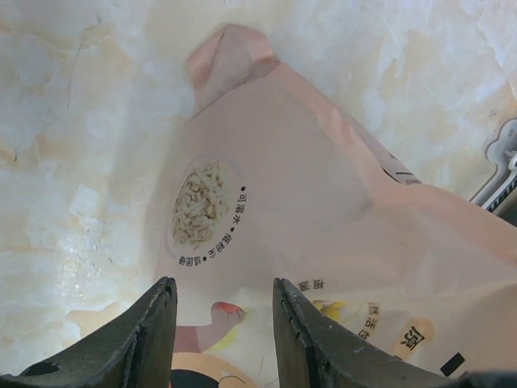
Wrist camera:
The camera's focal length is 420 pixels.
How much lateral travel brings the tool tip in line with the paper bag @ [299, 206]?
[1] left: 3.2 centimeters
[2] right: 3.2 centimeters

[2] right: 3.2 centimeters

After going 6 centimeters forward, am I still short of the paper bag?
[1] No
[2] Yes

[1] No

